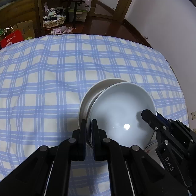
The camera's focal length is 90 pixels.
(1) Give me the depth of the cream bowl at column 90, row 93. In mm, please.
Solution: 154mm
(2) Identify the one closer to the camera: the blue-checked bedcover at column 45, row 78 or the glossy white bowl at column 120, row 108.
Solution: the glossy white bowl
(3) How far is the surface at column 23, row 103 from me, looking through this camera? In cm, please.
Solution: 15.8cm
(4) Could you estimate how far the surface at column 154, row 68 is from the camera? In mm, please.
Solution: 300mm
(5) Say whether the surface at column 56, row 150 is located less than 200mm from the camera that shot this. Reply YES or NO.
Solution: YES
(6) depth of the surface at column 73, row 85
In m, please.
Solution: 0.202m
